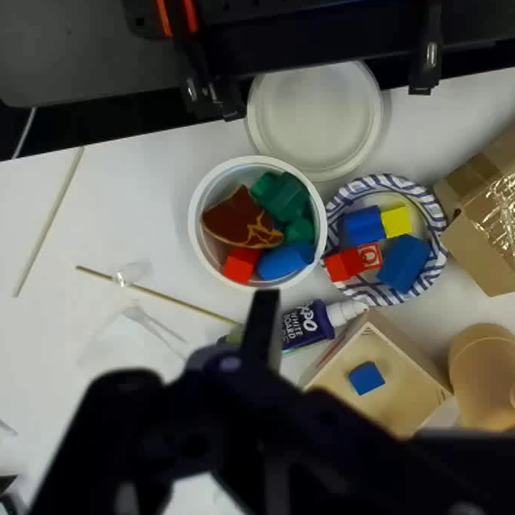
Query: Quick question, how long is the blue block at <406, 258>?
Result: 6 cm
